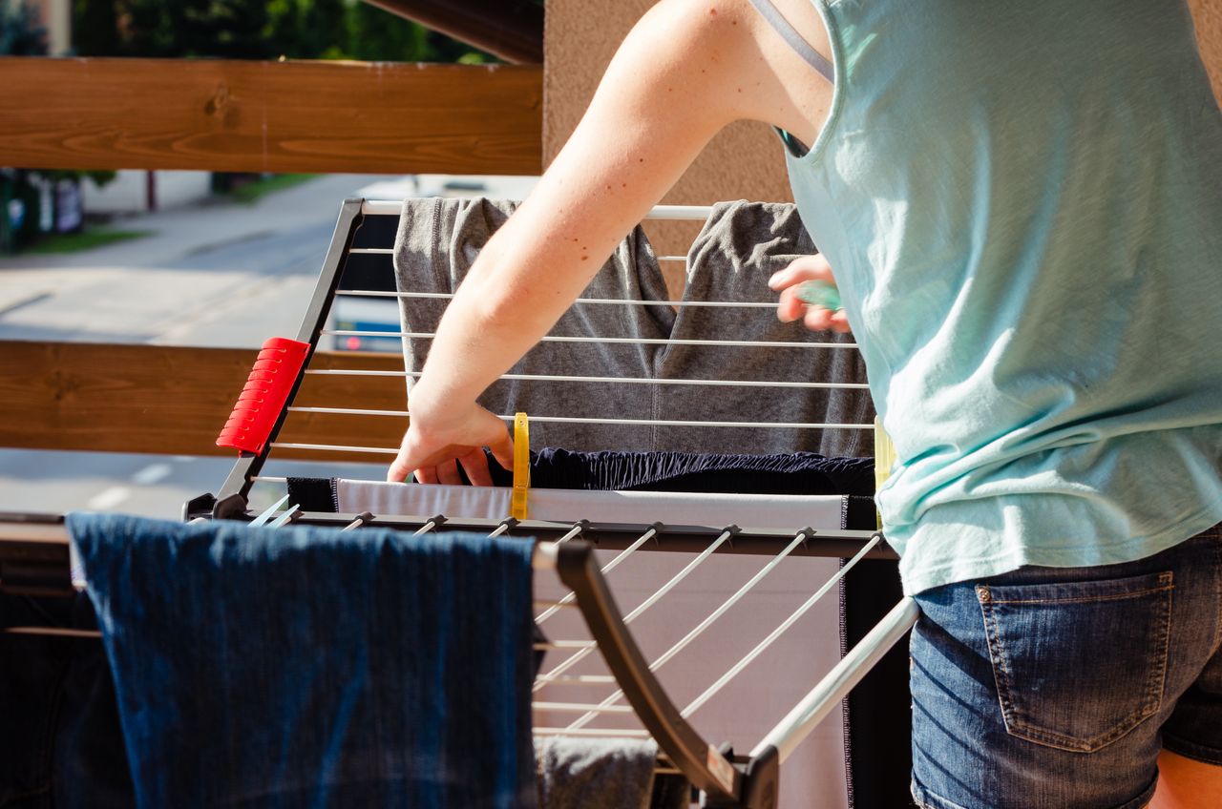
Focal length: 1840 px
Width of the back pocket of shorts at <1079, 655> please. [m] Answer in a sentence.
I'd estimate 0.12 m.

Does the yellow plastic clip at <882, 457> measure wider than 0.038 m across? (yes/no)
no

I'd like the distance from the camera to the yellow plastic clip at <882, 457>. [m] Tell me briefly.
Roughly 1.49 m from the viewpoint.

